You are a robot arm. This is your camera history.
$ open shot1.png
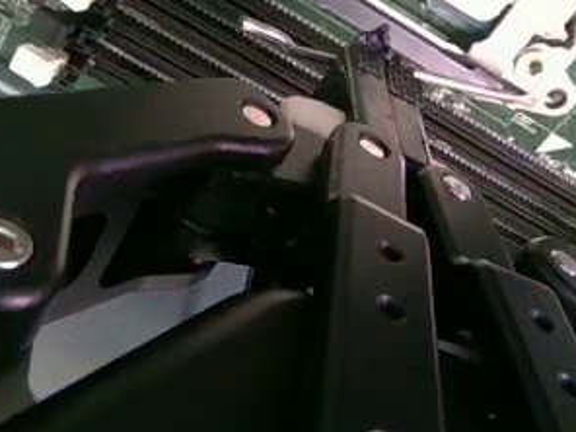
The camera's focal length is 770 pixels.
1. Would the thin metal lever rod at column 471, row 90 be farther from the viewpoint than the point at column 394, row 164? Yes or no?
Yes
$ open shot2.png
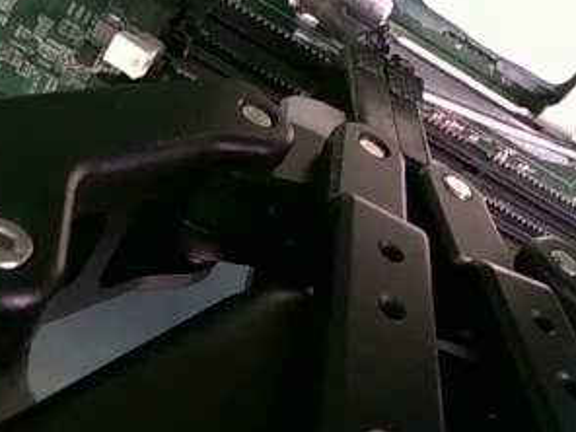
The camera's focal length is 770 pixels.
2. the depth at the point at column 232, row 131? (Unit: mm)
104
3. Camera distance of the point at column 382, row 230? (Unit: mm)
97
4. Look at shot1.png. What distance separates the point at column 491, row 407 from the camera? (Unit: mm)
89
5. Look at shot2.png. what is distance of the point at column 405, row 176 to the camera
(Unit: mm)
126
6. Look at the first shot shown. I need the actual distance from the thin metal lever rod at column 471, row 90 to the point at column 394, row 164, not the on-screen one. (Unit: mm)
68
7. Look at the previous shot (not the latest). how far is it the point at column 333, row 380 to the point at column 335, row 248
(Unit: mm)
23
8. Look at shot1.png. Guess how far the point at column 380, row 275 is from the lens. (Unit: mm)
89
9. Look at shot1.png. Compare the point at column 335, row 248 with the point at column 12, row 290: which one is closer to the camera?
point at column 12, row 290
